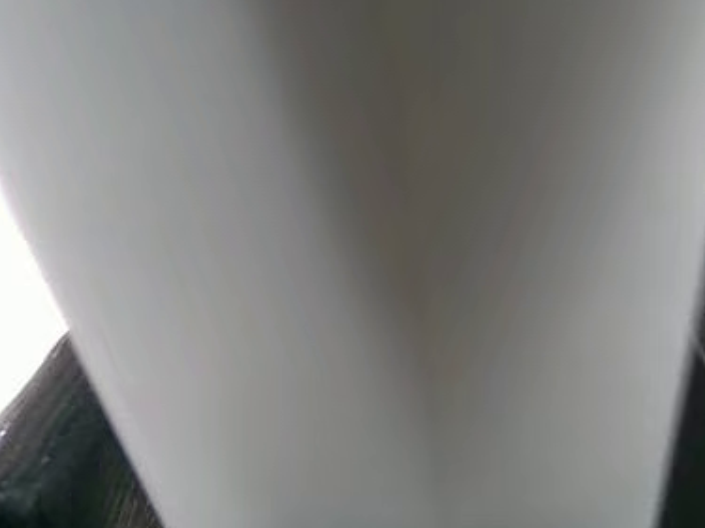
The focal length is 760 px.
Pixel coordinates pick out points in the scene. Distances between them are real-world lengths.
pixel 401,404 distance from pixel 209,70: 2.7 cm
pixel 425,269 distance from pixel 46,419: 3.7 cm
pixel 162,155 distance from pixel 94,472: 3.1 cm
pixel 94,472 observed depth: 6.6 cm
